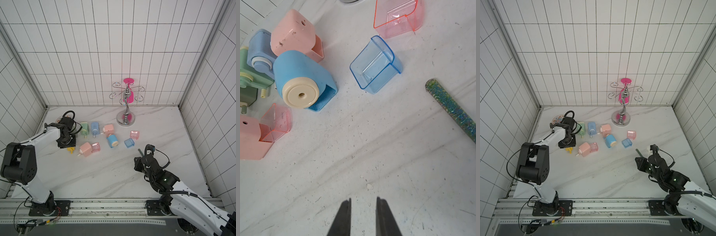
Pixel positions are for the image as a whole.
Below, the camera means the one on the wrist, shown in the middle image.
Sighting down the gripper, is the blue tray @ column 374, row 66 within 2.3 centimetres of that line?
no

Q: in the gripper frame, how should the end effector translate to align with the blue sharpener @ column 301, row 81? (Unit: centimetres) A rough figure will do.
left by 8 centimetres; up by 3 centimetres

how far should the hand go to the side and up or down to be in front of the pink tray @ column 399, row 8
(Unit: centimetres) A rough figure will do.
right by 5 centimetres; up by 11 centimetres

